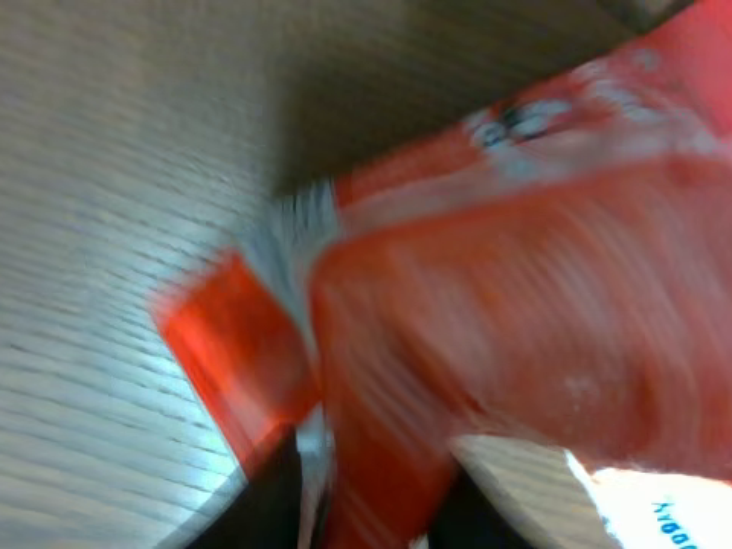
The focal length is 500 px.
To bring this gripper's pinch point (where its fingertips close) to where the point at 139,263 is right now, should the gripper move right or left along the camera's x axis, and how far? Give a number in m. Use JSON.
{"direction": "left", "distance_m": 0.059}

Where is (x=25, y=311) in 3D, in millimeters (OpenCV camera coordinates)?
(-95, 10, 134)

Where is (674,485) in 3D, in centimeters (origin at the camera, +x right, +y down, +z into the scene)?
(7.6, 5.2, 12.2)

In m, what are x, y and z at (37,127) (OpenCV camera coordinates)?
(-0.083, -0.037, 0.122)

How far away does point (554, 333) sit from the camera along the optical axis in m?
0.11

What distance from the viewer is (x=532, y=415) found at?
116 mm

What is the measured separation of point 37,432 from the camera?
5.67 inches

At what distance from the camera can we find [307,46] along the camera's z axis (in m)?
0.12

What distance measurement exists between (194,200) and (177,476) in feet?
0.28

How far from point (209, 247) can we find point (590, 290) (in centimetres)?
9.5

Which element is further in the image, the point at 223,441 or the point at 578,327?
the point at 223,441

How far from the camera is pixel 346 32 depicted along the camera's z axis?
0.12m

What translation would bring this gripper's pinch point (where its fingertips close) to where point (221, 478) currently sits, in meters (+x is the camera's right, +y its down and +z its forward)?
(-0.042, 0.029, 0.057)

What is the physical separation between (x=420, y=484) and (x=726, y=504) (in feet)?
0.33

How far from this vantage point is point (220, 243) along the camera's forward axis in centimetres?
13.3

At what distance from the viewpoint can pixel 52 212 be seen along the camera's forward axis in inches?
5.04

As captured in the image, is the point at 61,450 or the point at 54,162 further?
the point at 61,450

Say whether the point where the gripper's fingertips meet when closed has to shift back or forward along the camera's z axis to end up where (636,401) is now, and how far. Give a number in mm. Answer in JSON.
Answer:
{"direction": "forward", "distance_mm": 20}

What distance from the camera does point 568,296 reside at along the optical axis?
110mm

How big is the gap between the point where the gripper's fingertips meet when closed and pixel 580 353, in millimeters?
56

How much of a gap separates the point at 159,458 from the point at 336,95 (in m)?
0.12

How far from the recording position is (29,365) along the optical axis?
0.454 ft

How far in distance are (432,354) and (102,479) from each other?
4.50 inches

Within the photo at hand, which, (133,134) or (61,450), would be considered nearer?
(133,134)
